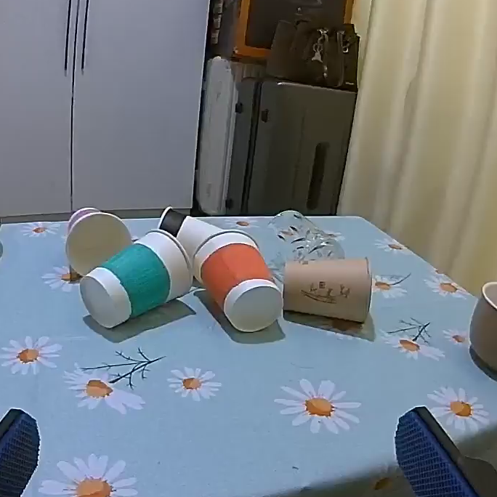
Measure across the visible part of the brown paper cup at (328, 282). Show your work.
Real span ≈ 5.9 cm
Endpoints: (328, 259), (328, 318)
Apparent span = 318 - 259 = 59 px
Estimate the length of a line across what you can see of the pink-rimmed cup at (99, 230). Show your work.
Real span ≈ 7.0 cm
Endpoints: (66, 254), (118, 217)
Apparent span = √((118 - 66)² + (254 - 217)²) = 64 px
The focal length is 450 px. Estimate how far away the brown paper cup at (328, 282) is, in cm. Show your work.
Depth = focal length × real span / apparent span = 450 × 5.9 / 59 = 45.0 cm
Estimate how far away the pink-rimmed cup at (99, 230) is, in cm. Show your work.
Depth = focal length × real span / apparent span = 450 × 7.0 / 64 = 49.2 cm
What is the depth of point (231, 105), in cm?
151.5
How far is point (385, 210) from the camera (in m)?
1.362
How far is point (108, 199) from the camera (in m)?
1.755
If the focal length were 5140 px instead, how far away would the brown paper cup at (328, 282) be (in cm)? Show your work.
Depth = focal length × real span / apparent span = 5140 × 5.9 / 59 = 514.0 cm
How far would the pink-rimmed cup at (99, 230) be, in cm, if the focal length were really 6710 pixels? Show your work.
Depth = focal length × real span / apparent span = 6710 × 7.0 / 64 = 733.9 cm
